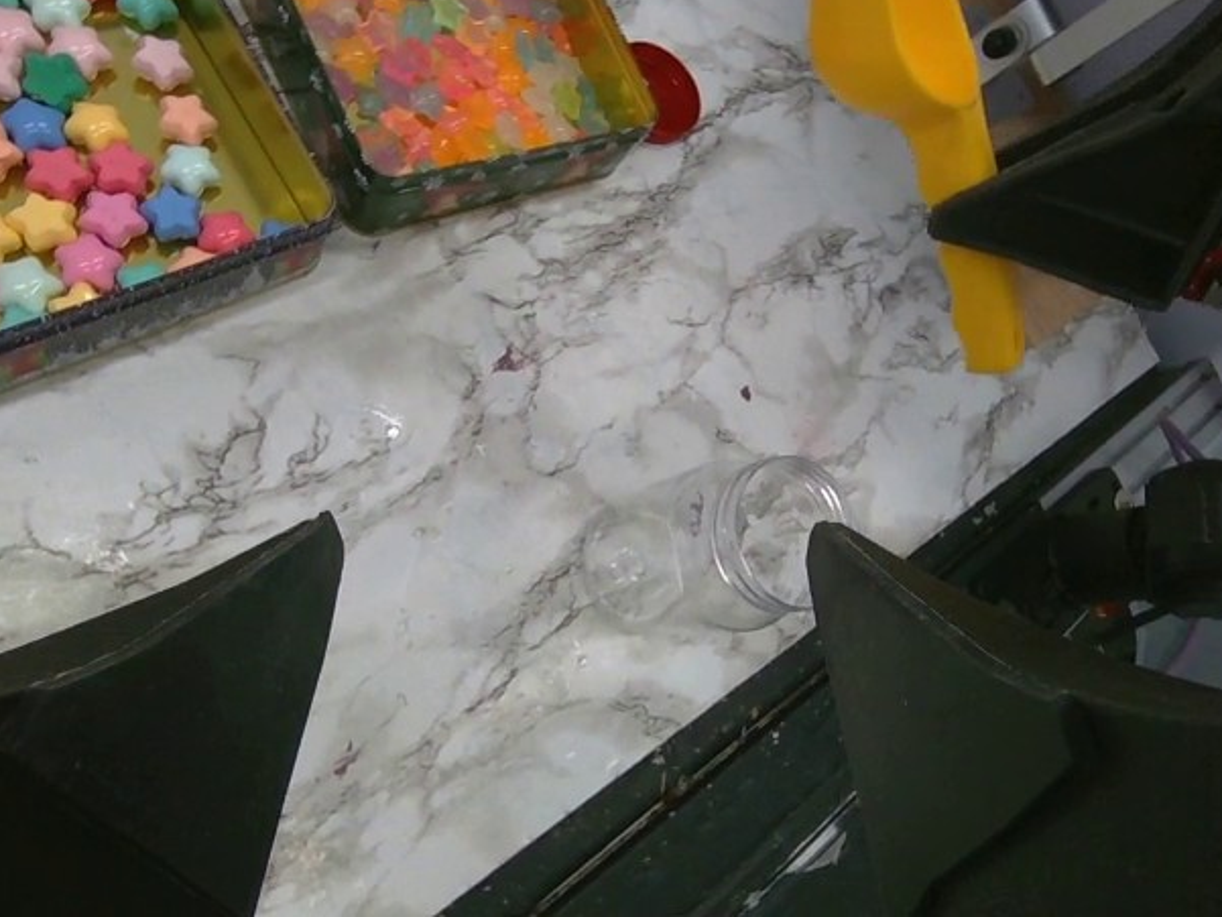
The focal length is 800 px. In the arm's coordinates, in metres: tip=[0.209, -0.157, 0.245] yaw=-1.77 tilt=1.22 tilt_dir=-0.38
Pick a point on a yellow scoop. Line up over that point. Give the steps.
Yellow scoop: at (889, 33)
Going straight down, the gripper lands at: (355, 626)
Gap right in the image ≈ 0.109 m
Gap up in the image ≈ 0.170 m
Image right, in the arm's axes = (cos(yaw), sin(yaw)) = (cos(-1.77), sin(-1.77)) = (-0.198, -0.980)
Image up, in the arm's axes = (-sin(yaw), cos(yaw)) = (0.980, -0.198)
Move = gap right × image right + gap up × image up = 0.109 × (-0.198, -0.980) + 0.170 × (0.980, -0.198) = (0.145, -0.140) m
Target = tip + move = (0.209, -0.157) + (0.145, -0.140) = (0.354, -0.297) m
Length of the move = √(0.145² + (-0.140)²) = 0.202 m
Lined up to begin with (within 0.02 m)? 0.202 ≥ 0.02, so no
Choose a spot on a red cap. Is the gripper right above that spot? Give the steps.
Red cap: at (671, 84)
Going straight down, the gripper lands at: (355, 626)
Gap right in the image ≈ 0.159 m
Gap up in the image ≈ 0.337 m
Image right, in the arm's axes = (cos(yaw), sin(yaw)) = (cos(-1.77), sin(-1.77)) = (-0.198, -0.980)
Image up, in the arm's axes = (-sin(yaw), cos(yaw)) = (0.980, -0.198)
Move = gap right × image right + gap up × image up = 0.159 × (-0.198, -0.980) + 0.337 × (0.980, -0.198) = (0.299, -0.223) m
Target = tip + move = (0.209, -0.157) + (0.299, -0.223) = (0.508, -0.380) m
Length of the move = √(0.299² + (-0.223)²) = 0.373 m
Lined up (within 0.02 m)? 0.373 ≥ 0.02, so no
